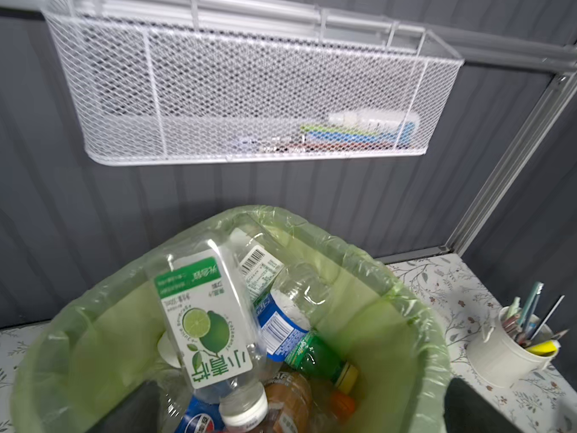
In a straight line, how far is the green bottle from the fingertips in metres? Answer in JSON.

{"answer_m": 0.255}

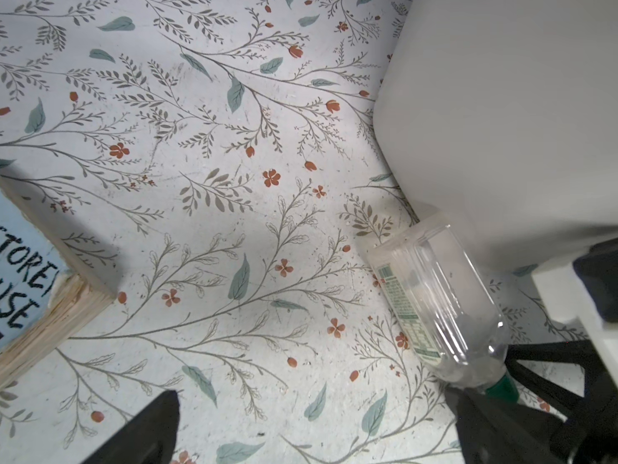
In a straight line, how far is the book from the fingertips in metres? Answer in JSON.

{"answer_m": 0.197}

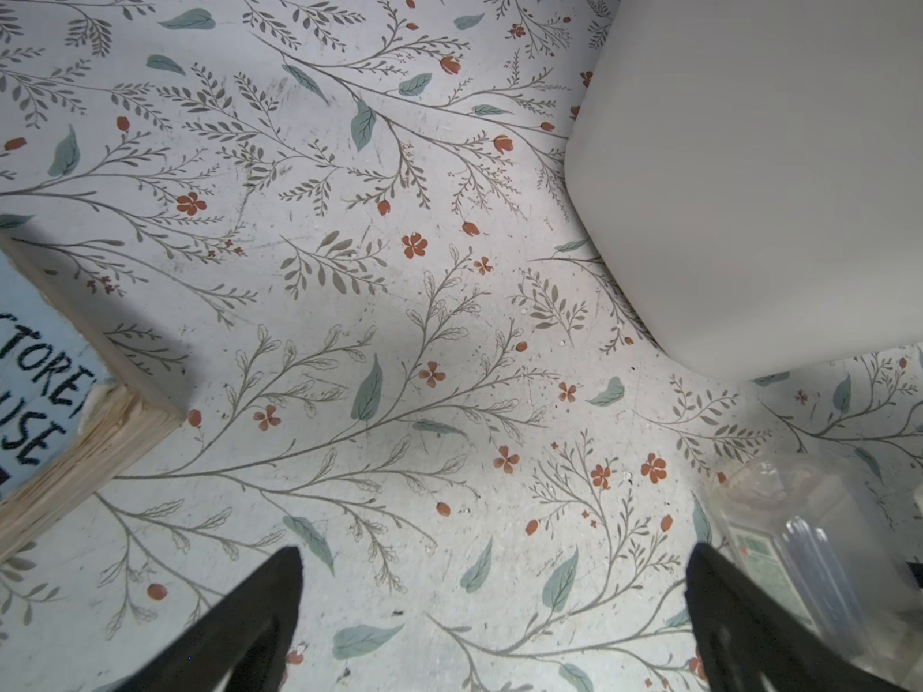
In a straight line, how far is the book from the fingertips in metres? Answer in JSON.

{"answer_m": 0.188}

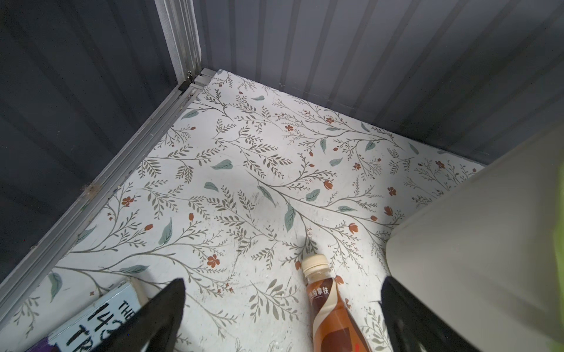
In a straight line, how far is the book from the fingertips in metres? Answer in JSON.

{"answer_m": 0.216}

